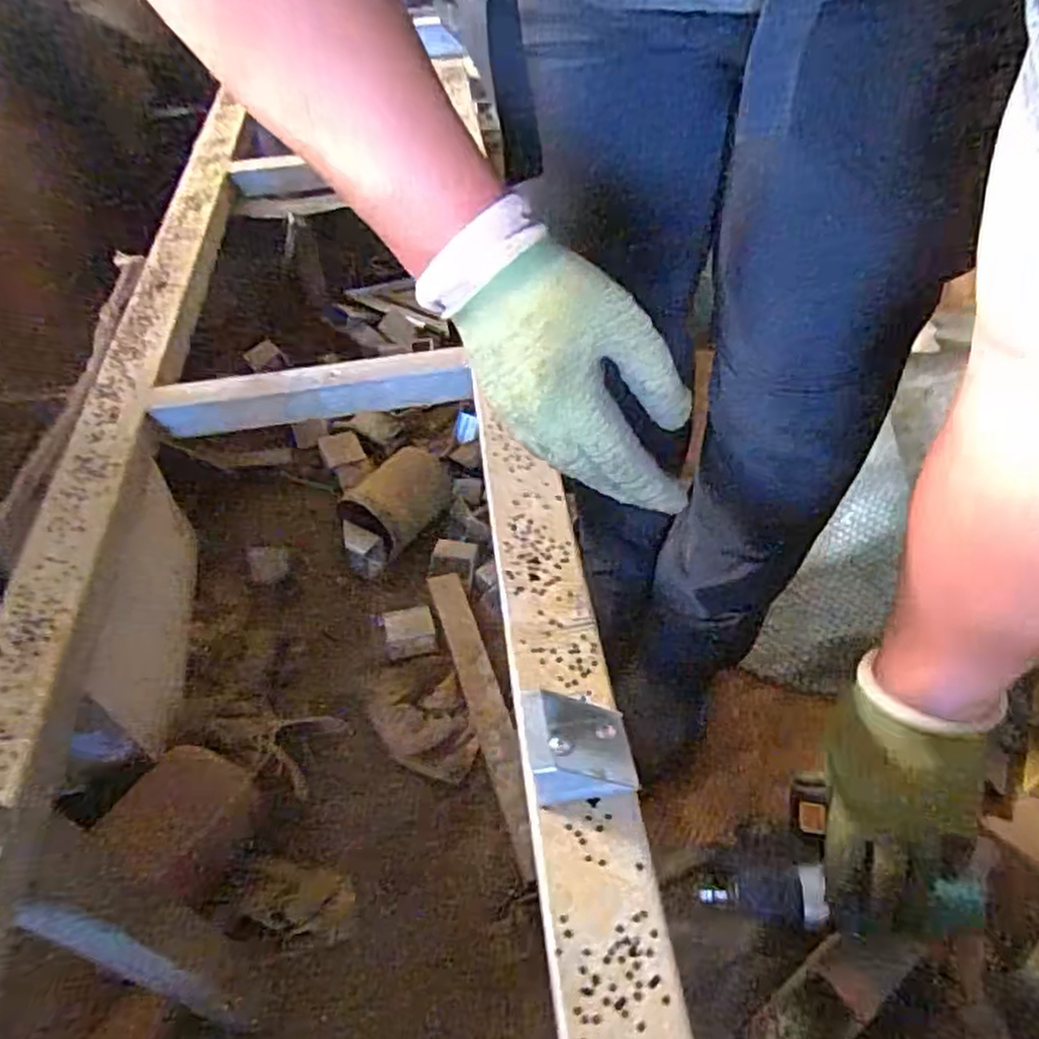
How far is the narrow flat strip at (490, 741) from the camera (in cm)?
86.9
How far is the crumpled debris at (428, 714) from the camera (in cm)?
88.0
